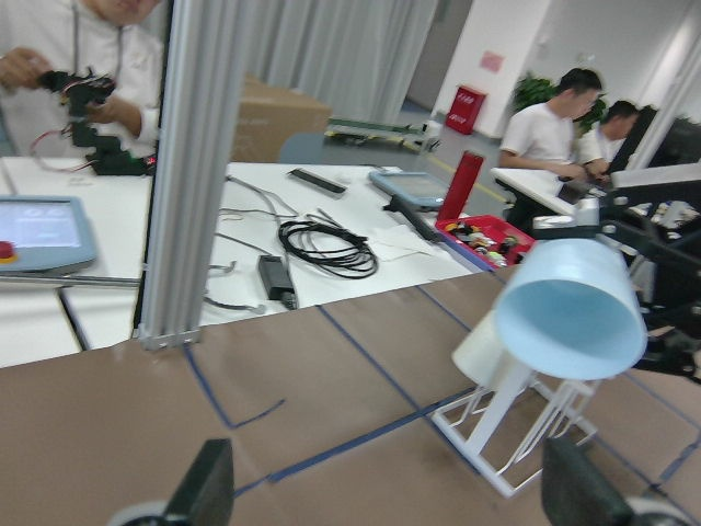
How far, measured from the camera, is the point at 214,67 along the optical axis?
0.460 metres

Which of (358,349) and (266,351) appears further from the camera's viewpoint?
(358,349)

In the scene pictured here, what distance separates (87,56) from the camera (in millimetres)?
1348

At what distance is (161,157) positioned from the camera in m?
0.497

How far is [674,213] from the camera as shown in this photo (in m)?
0.348

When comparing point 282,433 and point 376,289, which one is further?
point 376,289

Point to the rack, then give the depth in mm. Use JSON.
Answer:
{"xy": [516, 433], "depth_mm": 696}

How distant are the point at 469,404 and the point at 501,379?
9.1 centimetres

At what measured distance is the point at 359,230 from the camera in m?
1.278

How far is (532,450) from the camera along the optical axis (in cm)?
68.0

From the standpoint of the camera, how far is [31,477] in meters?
0.448

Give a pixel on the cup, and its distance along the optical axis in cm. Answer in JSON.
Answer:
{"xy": [570, 311], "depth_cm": 37.7}

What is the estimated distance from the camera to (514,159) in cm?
261.8

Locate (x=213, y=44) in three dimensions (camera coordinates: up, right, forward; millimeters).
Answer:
(195, -124, 448)

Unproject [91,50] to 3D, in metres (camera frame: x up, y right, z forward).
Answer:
(0.572, -0.699, 1.352)

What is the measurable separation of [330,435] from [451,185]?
3.279 ft

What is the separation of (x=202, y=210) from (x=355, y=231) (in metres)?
0.742

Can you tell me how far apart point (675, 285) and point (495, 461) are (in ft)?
1.246

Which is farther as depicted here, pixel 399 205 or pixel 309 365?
pixel 399 205
